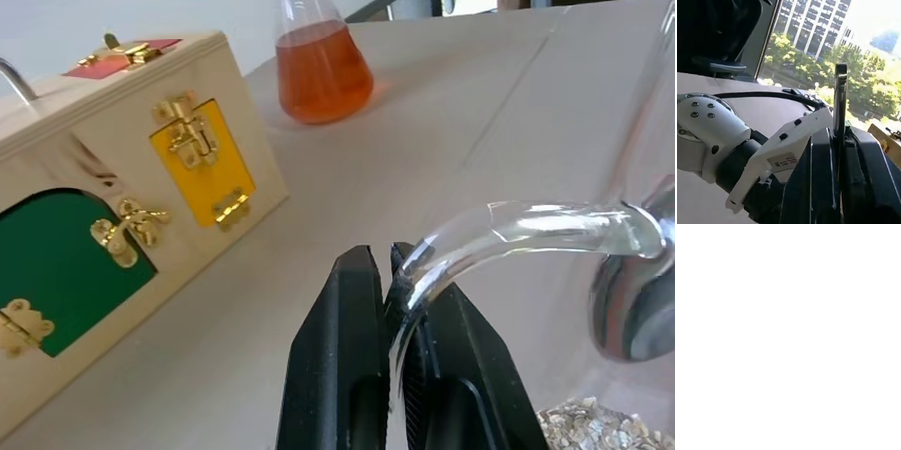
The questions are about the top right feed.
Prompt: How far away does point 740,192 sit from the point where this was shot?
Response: 17.7 cm

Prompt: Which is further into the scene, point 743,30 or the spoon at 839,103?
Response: Point 743,30

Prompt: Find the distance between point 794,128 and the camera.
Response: 17.3 cm

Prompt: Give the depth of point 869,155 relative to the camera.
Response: 6.8 cm

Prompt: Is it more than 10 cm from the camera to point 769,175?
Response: Yes

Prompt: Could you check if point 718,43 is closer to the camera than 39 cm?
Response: No

